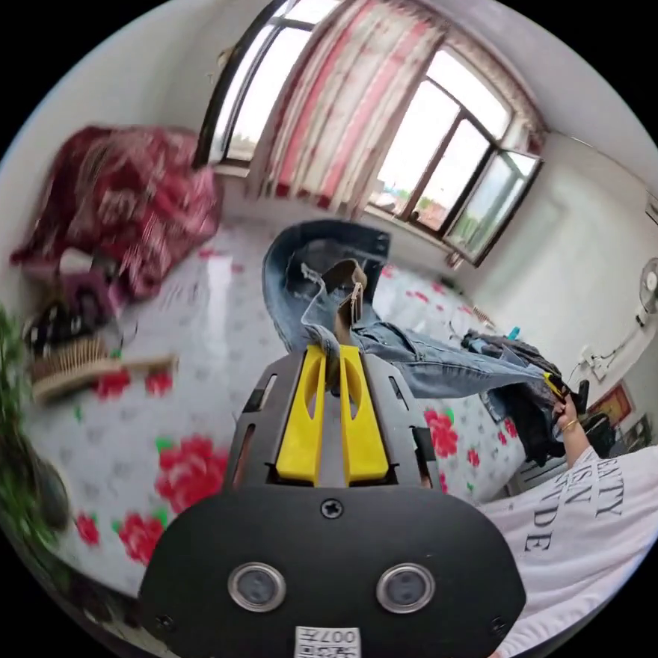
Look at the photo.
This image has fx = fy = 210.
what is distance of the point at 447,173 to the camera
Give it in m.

1.54 metres

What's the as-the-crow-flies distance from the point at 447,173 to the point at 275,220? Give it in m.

1.70 metres

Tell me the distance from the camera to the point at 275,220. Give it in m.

1.38 metres

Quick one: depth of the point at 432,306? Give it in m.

1.36 metres

